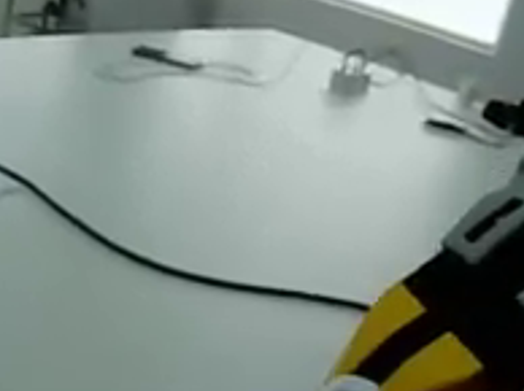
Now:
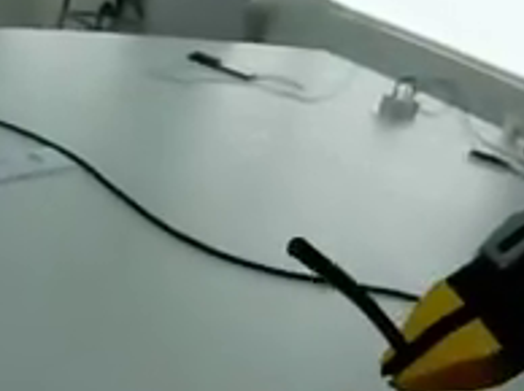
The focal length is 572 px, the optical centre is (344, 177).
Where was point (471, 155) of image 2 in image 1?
[426, 124]
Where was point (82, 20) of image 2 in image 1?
[27, 22]
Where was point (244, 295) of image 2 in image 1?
[199, 307]
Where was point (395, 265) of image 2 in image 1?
[355, 254]
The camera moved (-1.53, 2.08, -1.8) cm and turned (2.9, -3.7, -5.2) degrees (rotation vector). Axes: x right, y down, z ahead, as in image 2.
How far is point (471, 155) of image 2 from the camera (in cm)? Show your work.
Match in image 1: (426, 124)
Lens distortion: small
Without the rotation = (426, 124) rotated by (-2.9, 3.7, 5.2) degrees = (467, 162)
Disparity in y = 162 − 155 = 7 px, too small to triangulate
Depth ≈ 141.0 cm
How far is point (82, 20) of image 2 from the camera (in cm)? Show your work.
Match in image 1: (27, 22)
Lens distortion: too large to triangulate
Depth ≈ 307.9 cm
